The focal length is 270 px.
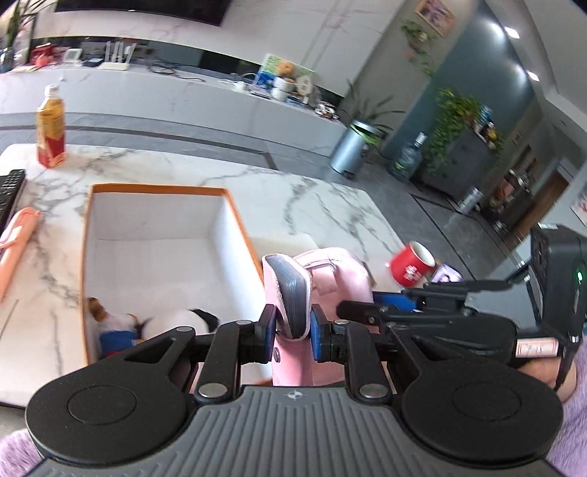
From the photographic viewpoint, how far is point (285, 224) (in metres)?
0.607

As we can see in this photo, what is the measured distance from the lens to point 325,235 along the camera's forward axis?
643mm

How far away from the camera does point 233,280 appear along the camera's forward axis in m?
0.376

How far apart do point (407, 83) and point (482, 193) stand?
7.379 feet

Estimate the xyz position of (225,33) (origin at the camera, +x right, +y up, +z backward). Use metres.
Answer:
(-0.458, 1.423, -1.390)

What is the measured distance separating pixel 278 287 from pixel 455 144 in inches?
119.45

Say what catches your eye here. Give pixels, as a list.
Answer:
- small plush toy (121, 323)

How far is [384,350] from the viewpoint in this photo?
0.287ft

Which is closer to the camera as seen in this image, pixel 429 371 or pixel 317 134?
pixel 429 371

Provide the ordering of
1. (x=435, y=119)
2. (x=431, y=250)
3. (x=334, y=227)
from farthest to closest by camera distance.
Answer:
(x=435, y=119), (x=431, y=250), (x=334, y=227)

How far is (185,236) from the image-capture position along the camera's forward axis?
0.446 metres

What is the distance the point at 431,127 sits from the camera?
2.471m

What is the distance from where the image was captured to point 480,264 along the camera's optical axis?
2294 mm

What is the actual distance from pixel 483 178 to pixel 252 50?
3293 millimetres

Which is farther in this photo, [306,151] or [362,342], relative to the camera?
[306,151]

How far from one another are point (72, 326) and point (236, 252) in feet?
0.834

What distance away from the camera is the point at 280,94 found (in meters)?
1.740

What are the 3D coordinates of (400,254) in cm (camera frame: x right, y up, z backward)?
(26.1, -2.0, -63.9)
